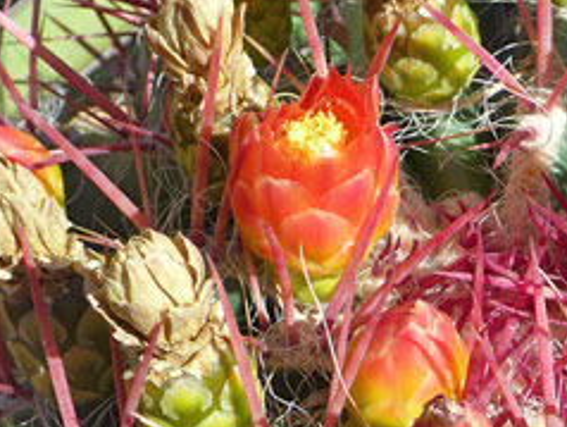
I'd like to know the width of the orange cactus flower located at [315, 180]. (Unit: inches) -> 1.2 in
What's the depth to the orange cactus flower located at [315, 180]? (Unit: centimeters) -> 33.5 cm
